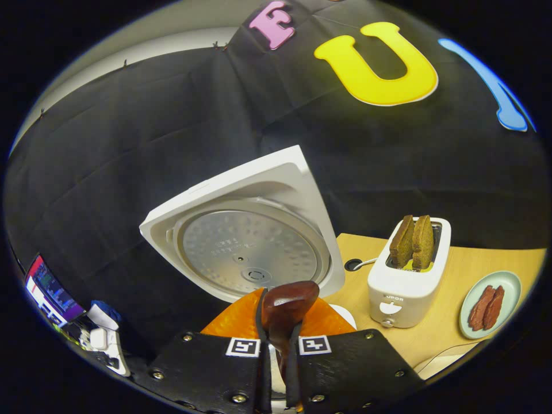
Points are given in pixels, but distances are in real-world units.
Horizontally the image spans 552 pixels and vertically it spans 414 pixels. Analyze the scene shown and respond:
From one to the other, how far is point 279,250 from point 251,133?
0.767 meters

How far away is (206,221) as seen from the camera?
0.174 m

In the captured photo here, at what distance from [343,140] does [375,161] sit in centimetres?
12.0

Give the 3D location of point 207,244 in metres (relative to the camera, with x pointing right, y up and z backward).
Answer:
(-0.077, -0.047, -0.193)

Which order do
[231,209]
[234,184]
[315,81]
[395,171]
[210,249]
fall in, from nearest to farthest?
[234,184]
[231,209]
[210,249]
[395,171]
[315,81]

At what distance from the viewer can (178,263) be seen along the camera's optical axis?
212mm

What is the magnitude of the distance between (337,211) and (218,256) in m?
0.496

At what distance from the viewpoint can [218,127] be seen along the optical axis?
2.438ft

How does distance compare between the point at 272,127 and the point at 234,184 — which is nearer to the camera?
the point at 234,184

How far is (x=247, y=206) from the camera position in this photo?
158 millimetres

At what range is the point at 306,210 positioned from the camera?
0.505 ft

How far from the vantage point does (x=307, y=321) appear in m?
0.088

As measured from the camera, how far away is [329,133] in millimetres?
508

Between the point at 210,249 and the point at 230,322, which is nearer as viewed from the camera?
the point at 230,322

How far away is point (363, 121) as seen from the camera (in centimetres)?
40.1

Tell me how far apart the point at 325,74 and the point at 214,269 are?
0.618m

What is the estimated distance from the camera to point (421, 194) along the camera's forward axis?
34.3 cm

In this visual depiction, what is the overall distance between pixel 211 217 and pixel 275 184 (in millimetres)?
74

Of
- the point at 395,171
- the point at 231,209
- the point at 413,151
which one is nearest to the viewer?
the point at 231,209

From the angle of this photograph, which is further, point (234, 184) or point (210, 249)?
point (210, 249)

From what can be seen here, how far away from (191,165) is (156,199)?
9.98 inches

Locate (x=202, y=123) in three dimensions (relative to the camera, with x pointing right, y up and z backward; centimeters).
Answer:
(-32.7, 42.3, -69.3)

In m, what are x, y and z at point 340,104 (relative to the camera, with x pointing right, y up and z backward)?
(0.183, 0.333, -0.427)
